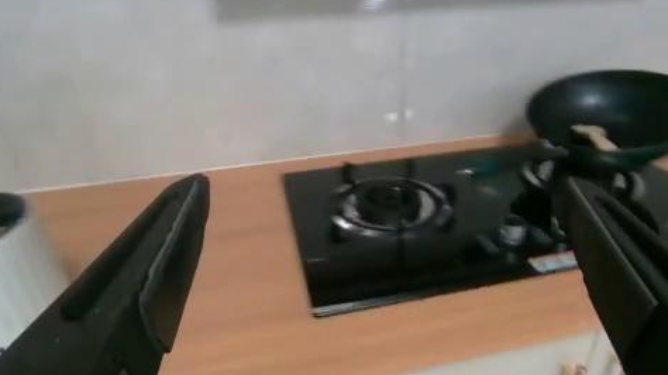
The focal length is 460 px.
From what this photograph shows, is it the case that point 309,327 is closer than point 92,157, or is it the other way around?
point 309,327

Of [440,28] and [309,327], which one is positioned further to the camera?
[440,28]

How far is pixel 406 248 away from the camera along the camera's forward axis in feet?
2.225

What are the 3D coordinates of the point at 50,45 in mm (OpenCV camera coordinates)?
(-484, -241, 795)

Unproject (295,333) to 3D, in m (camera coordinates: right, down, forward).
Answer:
(-0.047, 0.176, 0.546)

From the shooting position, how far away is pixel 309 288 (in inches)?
24.05

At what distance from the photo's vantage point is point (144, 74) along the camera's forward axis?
846mm

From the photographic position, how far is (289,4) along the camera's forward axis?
0.839 meters

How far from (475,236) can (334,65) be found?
440mm

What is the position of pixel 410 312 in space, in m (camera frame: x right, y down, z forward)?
(0.096, 0.158, 0.567)

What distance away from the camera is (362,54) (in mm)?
914

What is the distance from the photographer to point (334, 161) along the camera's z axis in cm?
97.2

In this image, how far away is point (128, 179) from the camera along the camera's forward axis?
0.936 metres

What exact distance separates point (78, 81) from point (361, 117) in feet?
1.770

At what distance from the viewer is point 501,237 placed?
0.690m

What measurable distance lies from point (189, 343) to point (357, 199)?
0.355 metres

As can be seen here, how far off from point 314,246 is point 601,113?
67.2 centimetres

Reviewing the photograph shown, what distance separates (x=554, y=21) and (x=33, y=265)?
102.4cm

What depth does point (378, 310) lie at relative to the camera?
0.572 meters

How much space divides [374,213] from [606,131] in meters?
0.543

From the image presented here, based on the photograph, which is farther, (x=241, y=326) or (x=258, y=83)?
(x=258, y=83)
